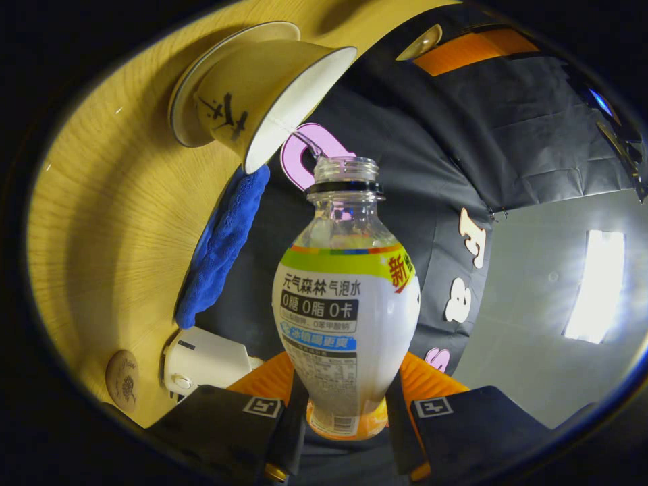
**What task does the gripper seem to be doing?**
It seems to be pouring liquid from a bottle into a cup.

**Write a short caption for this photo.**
Gripper tipping a bottle toward a cup

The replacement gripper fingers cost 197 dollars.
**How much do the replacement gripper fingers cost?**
The replacement gripper fingers cost 197 dollars.

**How much distance separates the camera from the spot at pixel x=202, y=361?**
11.0 inches

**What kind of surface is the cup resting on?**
A light wood-grain tabletop

**quick check: the cloth at pixel x=222, y=250 or the point at x=366, y=97 closer to cam?**
the cloth at pixel x=222, y=250

